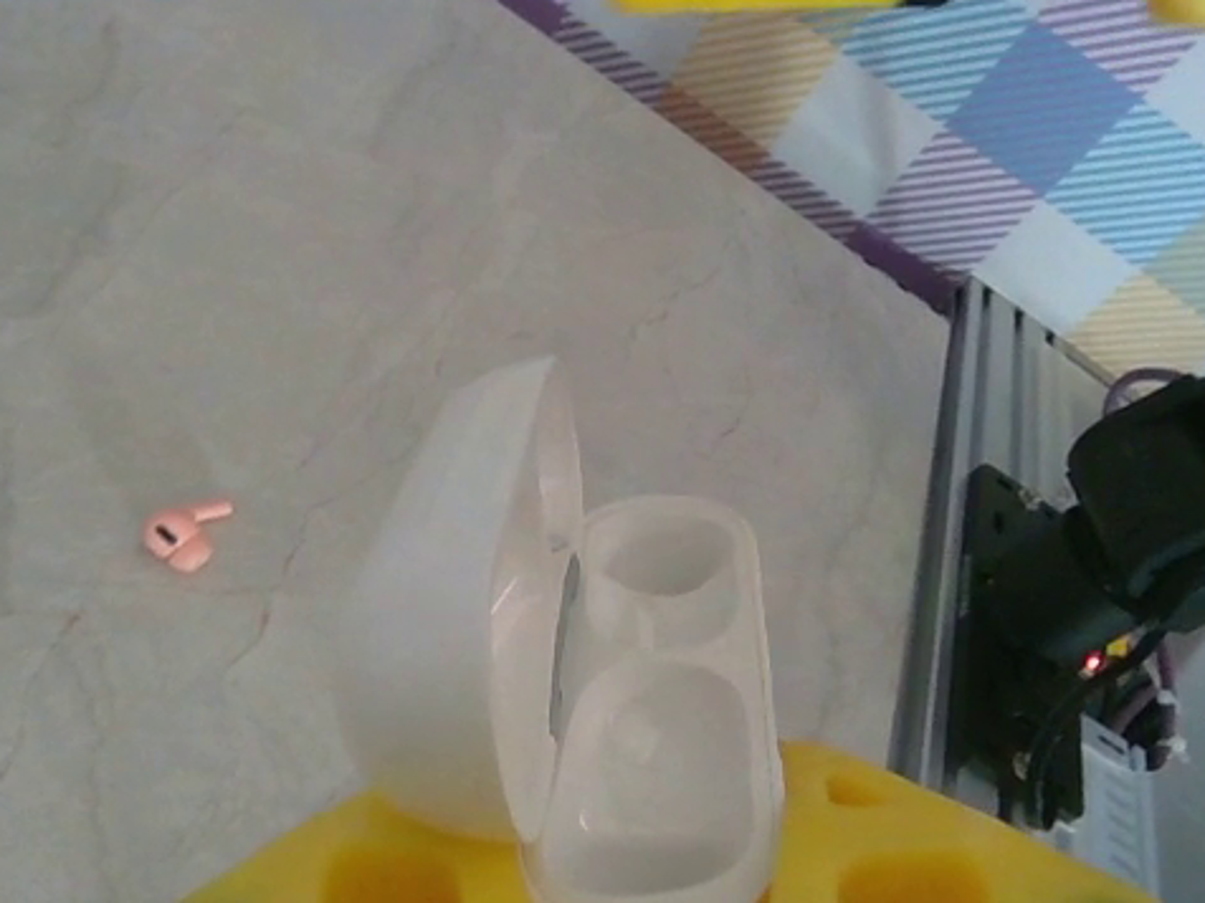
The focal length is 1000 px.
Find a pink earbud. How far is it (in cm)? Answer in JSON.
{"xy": [173, 540], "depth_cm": 31.1}
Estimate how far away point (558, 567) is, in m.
0.096
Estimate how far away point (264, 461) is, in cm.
35.0
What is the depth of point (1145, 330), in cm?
72.4
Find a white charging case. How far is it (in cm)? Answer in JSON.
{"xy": [624, 755], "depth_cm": 7.8}
